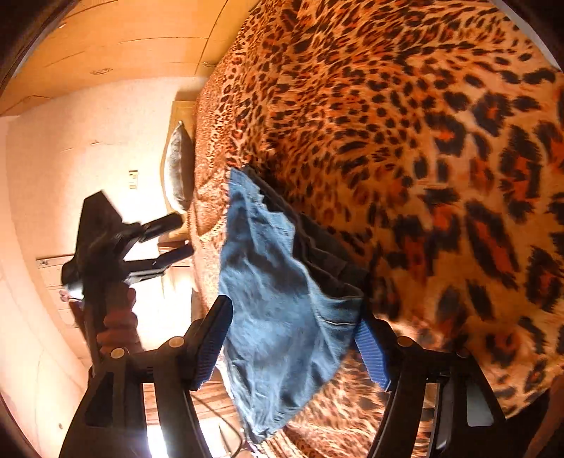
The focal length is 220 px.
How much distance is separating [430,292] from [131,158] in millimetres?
1782

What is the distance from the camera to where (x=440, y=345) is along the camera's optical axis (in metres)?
0.07

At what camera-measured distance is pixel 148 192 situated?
1.41 m

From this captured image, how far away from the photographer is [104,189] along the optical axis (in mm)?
1163

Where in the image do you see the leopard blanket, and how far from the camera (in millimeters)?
(440, 148), 67 millimeters

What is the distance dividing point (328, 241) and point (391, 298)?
5.0 centimetres

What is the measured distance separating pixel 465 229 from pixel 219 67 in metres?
0.71

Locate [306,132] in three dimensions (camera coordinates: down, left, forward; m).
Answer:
(-0.081, -0.015, 0.146)

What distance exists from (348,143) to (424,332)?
0.11m

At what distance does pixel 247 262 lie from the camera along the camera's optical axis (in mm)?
226

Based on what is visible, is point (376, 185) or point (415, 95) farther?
point (376, 185)

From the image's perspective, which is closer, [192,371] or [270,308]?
[192,371]

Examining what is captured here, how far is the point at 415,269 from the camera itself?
86 millimetres

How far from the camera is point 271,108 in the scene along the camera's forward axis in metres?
0.16

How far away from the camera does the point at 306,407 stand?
0.618 feet

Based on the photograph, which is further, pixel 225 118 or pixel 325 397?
pixel 225 118

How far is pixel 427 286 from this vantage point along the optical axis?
0.266 ft

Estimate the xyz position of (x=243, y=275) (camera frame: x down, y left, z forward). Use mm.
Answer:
(39, 49, 238)
